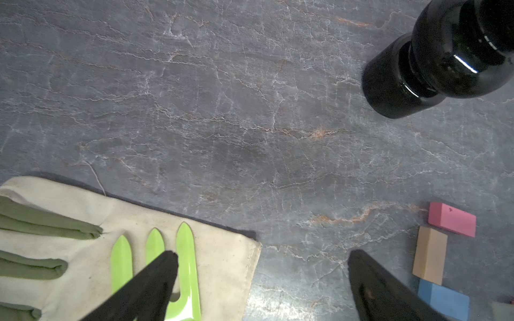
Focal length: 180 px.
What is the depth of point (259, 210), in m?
0.204
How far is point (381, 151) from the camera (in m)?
0.246
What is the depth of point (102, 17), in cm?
19.8
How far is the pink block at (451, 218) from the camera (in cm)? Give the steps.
Physical size ≈ 3.0 cm
Edge pixels: (448, 231), (455, 208)
Size in the image = sqrt((455 - 448)^2 + (231 - 208)^2) = 24 px
Depth = focal length * physical size / size in the image = 180 * 3.0 / 24 = 22.5 cm
